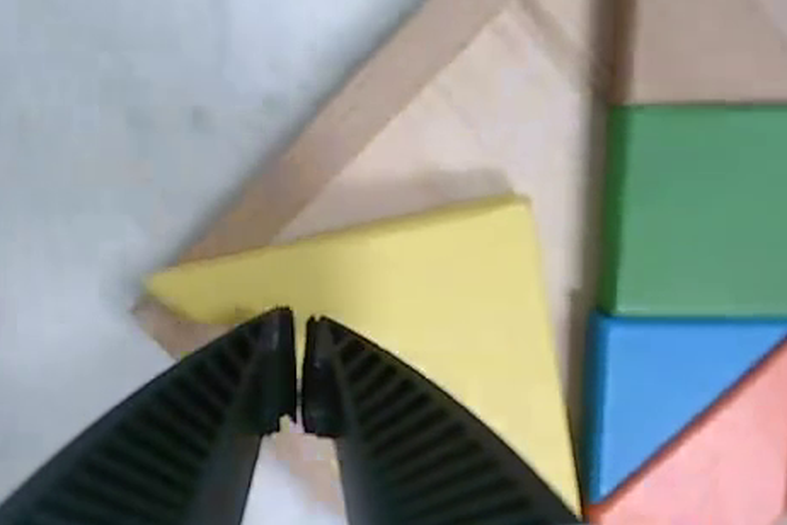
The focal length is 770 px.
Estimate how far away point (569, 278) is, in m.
0.143
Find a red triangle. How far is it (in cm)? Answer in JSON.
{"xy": [712, 491], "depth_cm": 14.7}
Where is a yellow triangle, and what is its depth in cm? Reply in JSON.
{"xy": [443, 287], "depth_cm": 13.9}
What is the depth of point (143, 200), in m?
0.140
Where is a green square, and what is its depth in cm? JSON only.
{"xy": [716, 190], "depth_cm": 13.5}
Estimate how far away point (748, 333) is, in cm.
14.0
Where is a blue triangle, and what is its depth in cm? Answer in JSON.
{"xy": [660, 372], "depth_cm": 14.2}
